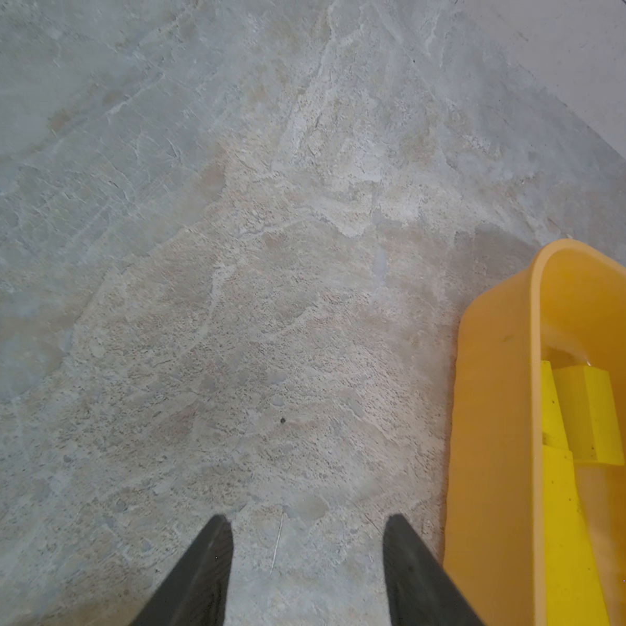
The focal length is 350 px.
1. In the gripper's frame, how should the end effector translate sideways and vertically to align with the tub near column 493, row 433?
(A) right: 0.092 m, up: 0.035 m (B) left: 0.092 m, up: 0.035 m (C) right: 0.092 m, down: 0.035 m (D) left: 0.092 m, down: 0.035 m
C
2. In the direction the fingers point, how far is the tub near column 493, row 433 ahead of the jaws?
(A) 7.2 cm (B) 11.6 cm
A
